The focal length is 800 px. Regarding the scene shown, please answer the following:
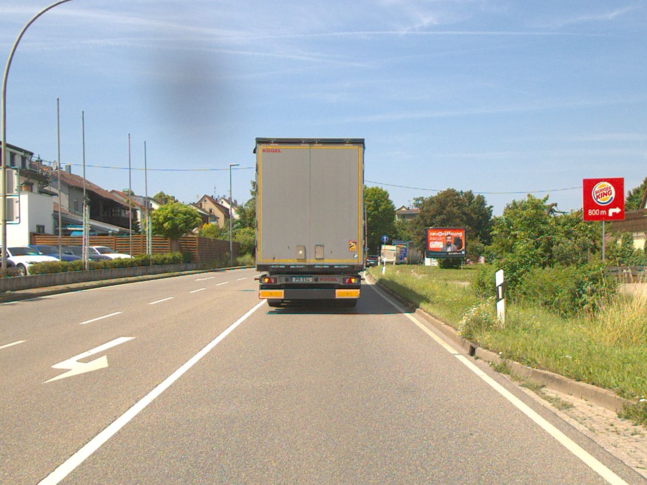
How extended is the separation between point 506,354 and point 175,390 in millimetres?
4533

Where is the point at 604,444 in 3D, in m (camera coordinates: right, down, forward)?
(2.27, 1.55, 6.40)

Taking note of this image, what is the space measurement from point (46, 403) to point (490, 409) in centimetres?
439

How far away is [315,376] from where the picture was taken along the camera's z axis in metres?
9.74

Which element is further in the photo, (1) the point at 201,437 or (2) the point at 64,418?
(2) the point at 64,418

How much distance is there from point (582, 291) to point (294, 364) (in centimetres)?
903

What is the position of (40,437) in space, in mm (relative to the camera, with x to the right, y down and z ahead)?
(-2303, 1513, 6552)

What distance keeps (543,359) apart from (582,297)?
7.95 meters

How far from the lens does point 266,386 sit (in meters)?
8.96

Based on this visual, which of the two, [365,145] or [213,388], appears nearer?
[213,388]

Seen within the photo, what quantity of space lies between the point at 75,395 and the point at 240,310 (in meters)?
11.8

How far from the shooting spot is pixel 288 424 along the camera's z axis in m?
7.11

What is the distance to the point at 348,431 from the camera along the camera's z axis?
6768 millimetres

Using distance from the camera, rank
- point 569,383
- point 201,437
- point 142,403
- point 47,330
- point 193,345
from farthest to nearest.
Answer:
point 47,330, point 193,345, point 569,383, point 142,403, point 201,437

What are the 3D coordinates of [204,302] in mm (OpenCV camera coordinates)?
(-3372, 1636, 22802)

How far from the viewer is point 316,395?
8526 mm

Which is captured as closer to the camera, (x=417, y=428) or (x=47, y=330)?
(x=417, y=428)

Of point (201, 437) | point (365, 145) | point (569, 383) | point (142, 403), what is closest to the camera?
point (201, 437)

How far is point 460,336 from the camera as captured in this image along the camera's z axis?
13161 mm

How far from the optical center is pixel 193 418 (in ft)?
24.4

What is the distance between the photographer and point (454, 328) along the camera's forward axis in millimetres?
14423

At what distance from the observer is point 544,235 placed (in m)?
28.1

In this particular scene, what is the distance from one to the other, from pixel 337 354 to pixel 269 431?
202 inches
